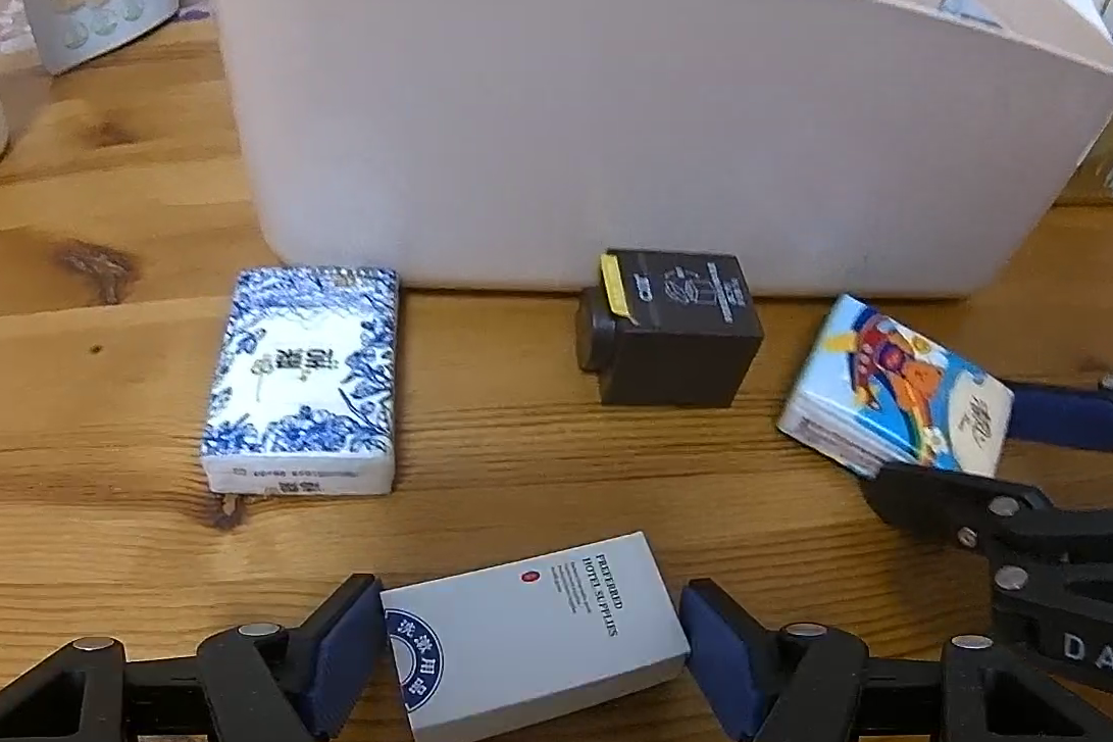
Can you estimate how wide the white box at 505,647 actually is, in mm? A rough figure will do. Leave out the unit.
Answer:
32
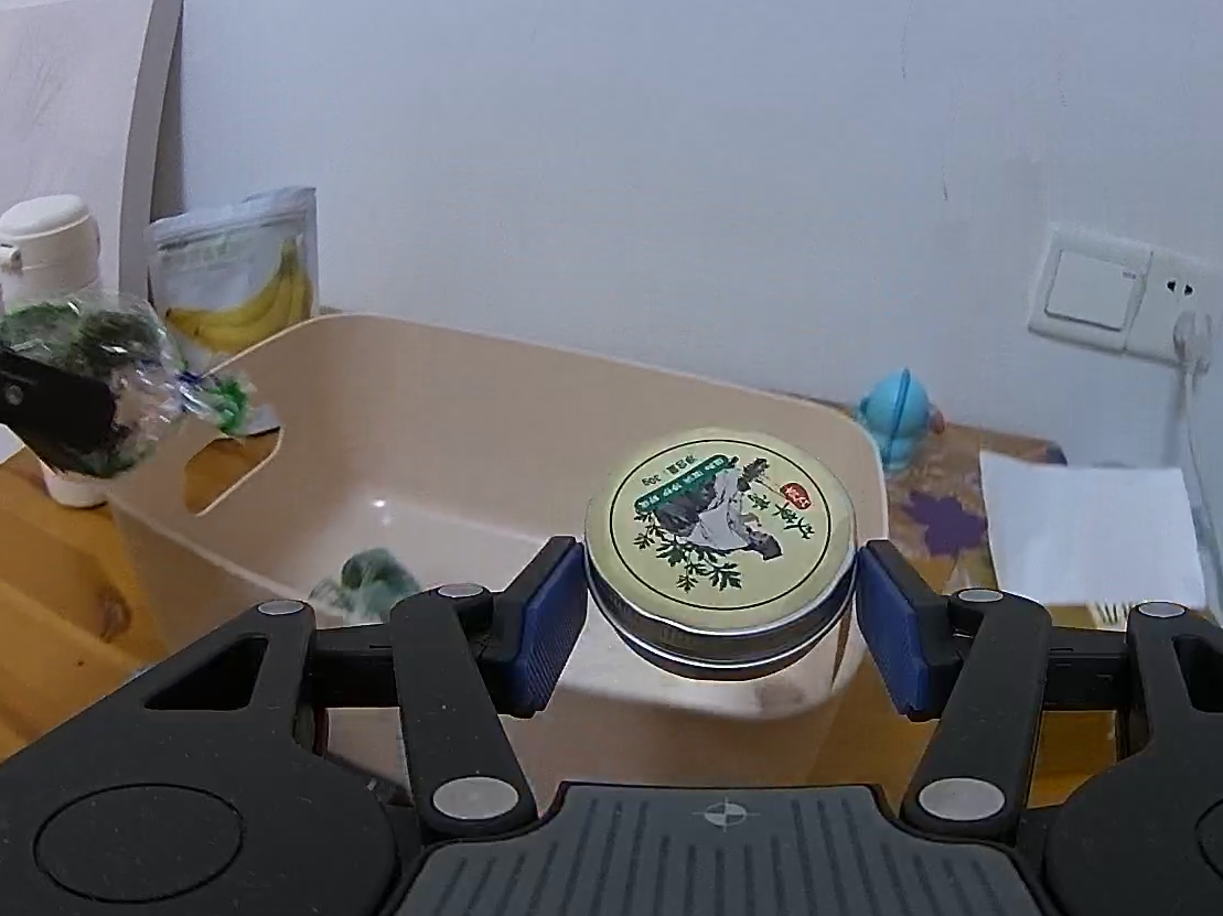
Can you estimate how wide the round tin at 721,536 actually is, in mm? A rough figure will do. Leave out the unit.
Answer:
45
